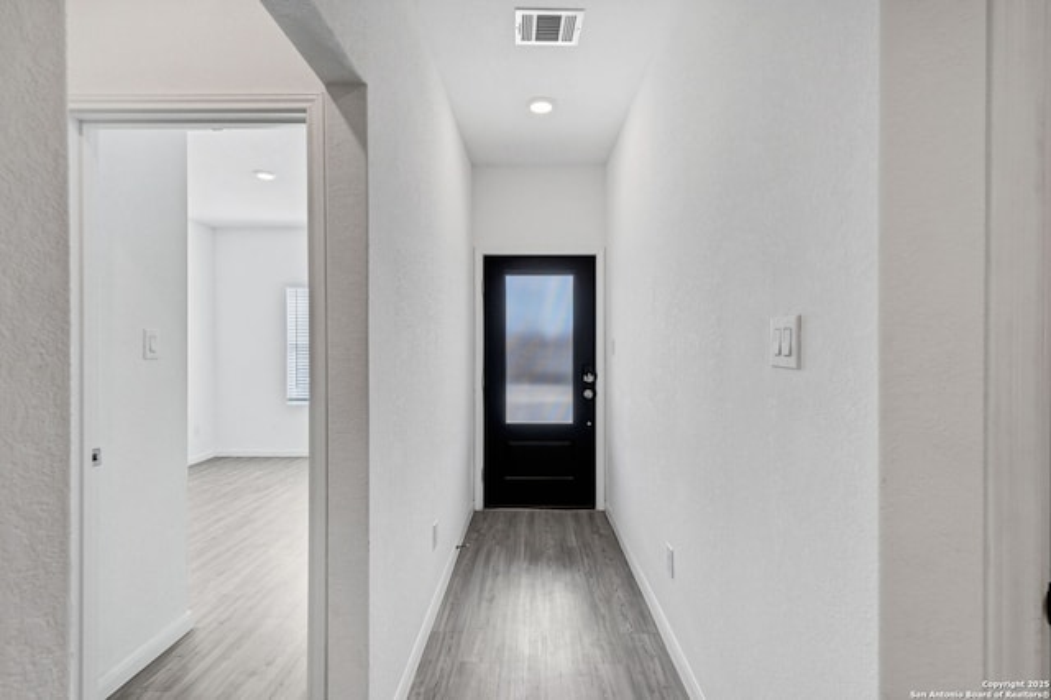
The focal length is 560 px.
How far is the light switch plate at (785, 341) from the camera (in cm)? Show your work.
Endpoints: (786, 316), (786, 368)
True size ≈ 11.8 cm
Size in the image = 368 - 316 = 52 px
Depth = focal length · true size / size in the image = 560 · 11.8 / 52 = 127.1 cm
